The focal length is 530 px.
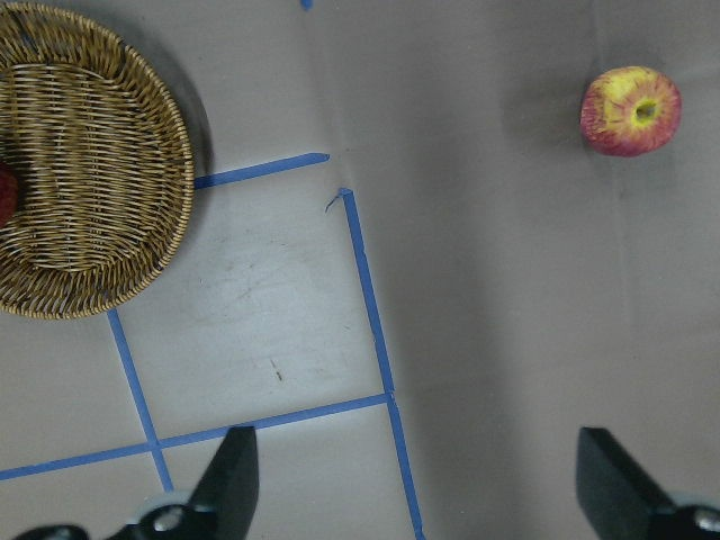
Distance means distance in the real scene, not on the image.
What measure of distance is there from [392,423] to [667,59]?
1.364 ft

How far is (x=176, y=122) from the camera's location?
1.374 feet

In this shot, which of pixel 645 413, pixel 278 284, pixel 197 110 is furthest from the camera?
pixel 645 413

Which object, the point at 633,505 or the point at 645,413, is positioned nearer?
the point at 633,505

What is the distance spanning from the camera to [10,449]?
1.697 ft

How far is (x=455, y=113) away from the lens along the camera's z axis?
45.5 cm

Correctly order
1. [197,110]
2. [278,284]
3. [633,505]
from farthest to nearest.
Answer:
[278,284], [197,110], [633,505]

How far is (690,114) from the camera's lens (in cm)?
46.4

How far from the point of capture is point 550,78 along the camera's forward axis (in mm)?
451

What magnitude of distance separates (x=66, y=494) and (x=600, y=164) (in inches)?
24.06

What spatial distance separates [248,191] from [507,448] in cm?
36.0

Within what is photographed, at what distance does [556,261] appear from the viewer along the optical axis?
491 mm

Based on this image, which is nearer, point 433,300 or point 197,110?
point 197,110

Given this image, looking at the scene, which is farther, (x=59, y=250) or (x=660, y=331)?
(x=660, y=331)

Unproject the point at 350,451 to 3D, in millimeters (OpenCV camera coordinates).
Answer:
(-20, 184, 529)

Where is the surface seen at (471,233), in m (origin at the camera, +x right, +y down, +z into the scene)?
(0.093, -0.033, 0.481)

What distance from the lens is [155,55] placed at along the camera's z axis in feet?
1.431

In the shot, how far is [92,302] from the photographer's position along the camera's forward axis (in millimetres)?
452

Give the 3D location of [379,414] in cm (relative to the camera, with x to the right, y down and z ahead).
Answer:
(1.0, 14.4, 52.0)

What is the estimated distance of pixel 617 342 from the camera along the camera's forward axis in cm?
51.3

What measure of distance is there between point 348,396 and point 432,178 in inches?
8.84

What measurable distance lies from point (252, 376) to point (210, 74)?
0.905ft

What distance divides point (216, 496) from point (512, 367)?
444 millimetres
